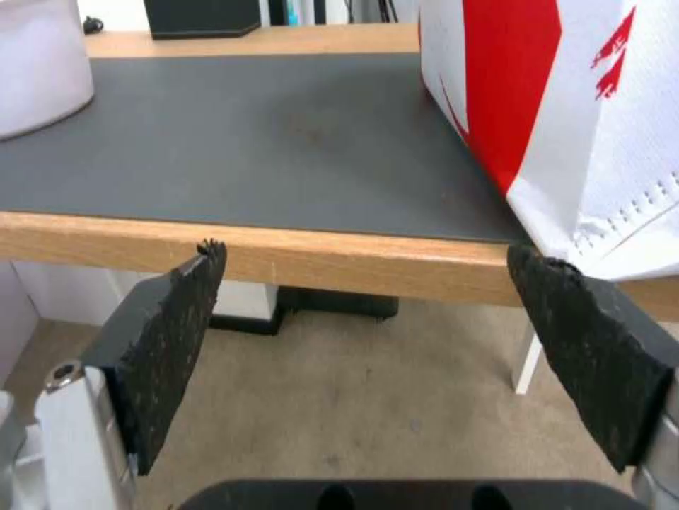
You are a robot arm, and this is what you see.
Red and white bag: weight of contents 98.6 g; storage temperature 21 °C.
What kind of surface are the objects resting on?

A dark grey tabletop with wooden edges

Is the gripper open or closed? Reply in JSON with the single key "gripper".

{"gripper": "open"}

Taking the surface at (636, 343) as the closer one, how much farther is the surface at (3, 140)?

0.270 metres.

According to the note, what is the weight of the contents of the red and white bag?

98.6 g

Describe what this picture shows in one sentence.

A wrist-camera view shows two dark, worn gripper fingers in front of a wood-edged table with a dark grey top, on which sit a red and white bag and a pale rounded container.

